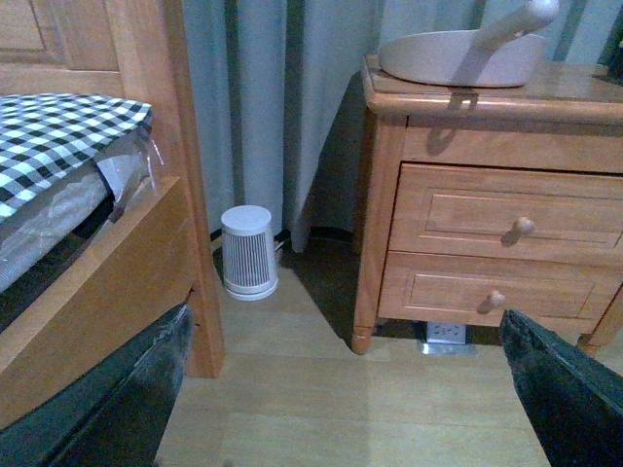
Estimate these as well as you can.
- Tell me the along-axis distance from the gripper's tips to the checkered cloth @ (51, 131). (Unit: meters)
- 0.259 m
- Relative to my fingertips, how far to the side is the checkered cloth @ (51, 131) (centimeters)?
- 23.4 cm to the left
